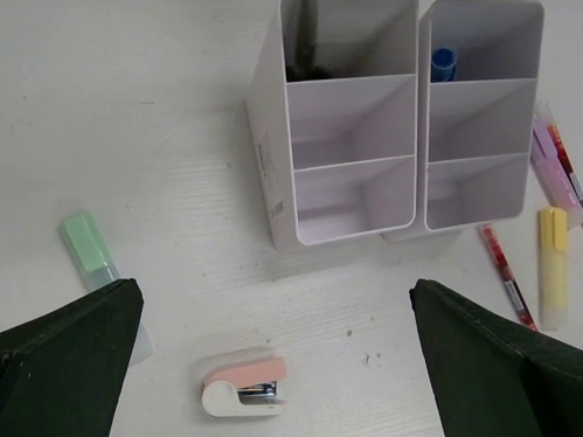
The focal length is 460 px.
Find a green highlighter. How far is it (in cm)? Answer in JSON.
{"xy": [92, 244], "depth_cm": 33.1}
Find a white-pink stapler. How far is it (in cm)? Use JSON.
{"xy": [245, 385], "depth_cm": 33.6}
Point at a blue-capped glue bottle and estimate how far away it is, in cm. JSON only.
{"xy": [443, 63], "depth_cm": 31.2}
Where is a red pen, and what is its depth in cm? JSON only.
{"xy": [507, 277], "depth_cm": 43.3}
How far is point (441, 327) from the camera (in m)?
0.124
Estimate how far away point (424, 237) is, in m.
0.420
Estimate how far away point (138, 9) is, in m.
0.379
